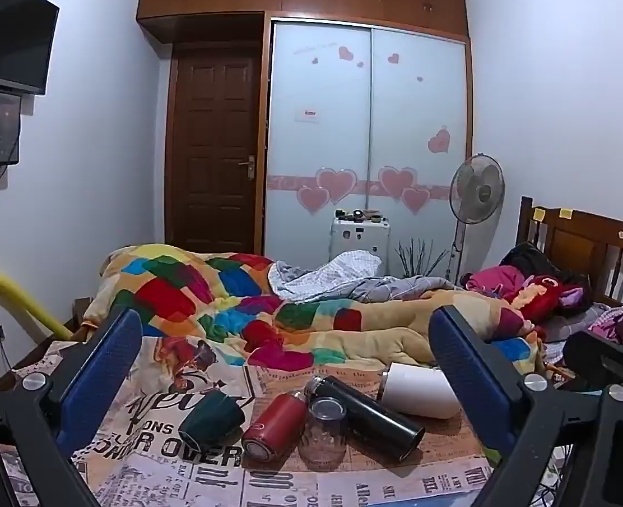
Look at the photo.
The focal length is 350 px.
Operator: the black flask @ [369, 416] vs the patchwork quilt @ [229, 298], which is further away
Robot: the patchwork quilt
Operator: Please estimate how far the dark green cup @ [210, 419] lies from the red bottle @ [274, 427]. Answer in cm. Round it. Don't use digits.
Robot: nine centimetres
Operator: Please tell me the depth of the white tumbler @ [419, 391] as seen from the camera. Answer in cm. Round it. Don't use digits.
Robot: fifty-one centimetres
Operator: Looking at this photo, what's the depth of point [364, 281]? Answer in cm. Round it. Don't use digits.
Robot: one hundred eleven centimetres
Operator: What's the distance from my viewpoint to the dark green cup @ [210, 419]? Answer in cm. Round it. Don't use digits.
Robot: forty-four centimetres
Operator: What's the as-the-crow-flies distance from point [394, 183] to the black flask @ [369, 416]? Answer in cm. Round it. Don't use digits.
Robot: two hundred eight centimetres
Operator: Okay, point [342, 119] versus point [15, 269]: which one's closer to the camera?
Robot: point [15, 269]
